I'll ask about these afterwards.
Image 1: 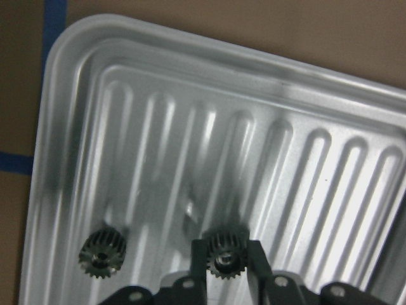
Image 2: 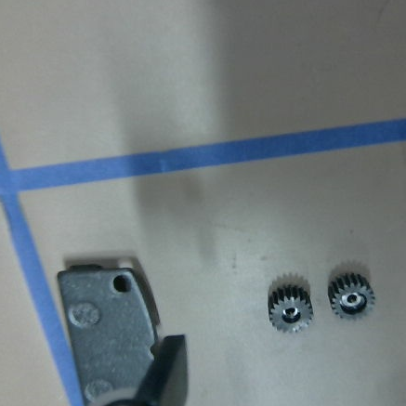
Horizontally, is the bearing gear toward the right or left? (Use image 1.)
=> left
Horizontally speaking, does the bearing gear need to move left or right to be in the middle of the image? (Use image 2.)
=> left
